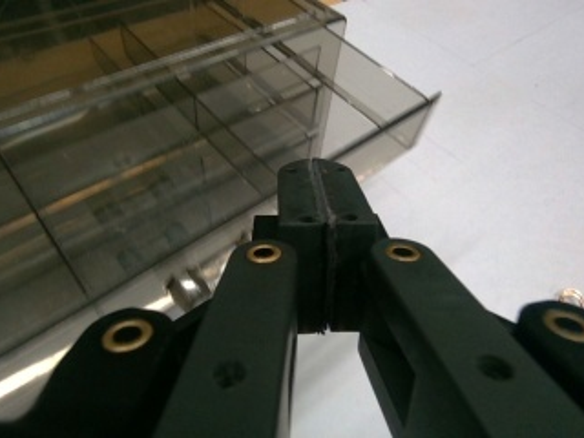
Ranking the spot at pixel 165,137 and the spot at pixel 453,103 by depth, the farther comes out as the spot at pixel 453,103.
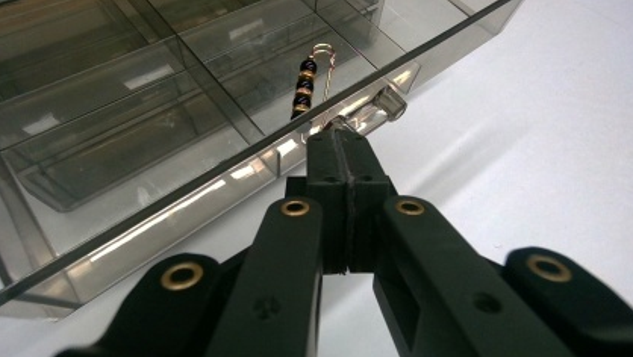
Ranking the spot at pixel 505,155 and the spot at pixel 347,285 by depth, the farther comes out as the spot at pixel 505,155.
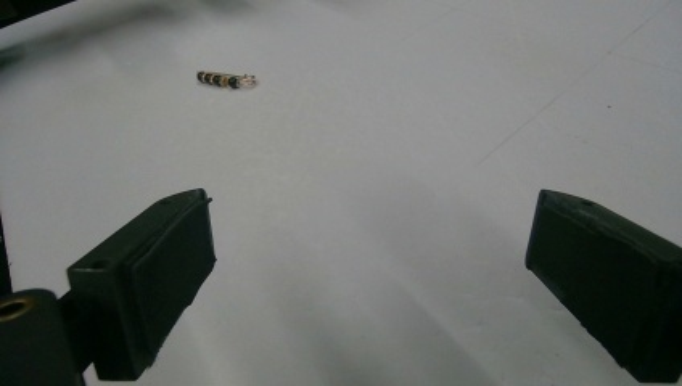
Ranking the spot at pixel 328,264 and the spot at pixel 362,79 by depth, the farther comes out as the spot at pixel 362,79.
